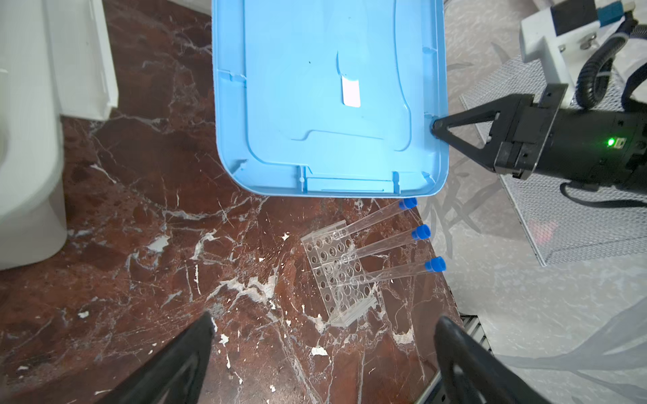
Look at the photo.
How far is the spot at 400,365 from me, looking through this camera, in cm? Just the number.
39.5
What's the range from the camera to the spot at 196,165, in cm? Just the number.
30.4
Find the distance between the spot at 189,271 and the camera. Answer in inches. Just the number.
10.3
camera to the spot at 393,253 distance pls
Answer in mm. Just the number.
488
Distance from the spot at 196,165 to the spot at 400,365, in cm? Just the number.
44.6
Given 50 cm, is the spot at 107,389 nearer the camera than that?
yes
